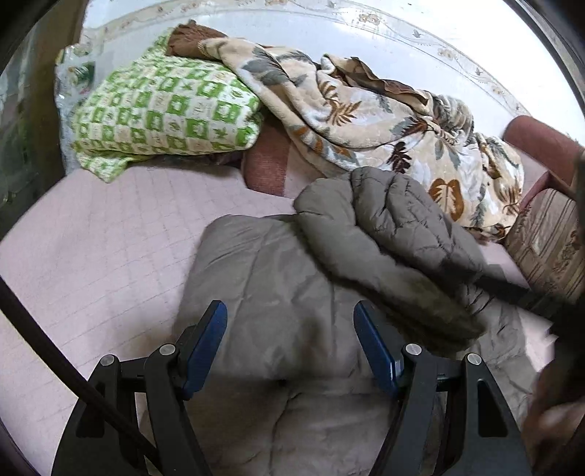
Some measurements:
the spot at pixel (422,182) camera depth (cm) ... 43.2
the spot at pixel (182,284) camera depth (cm) ... 23.9
the spot at pixel (304,108) camera depth (cm) ... 35.3
the spot at pixel (393,338) camera depth (cm) ... 8.0
the spot at pixel (469,202) camera depth (cm) ... 41.4
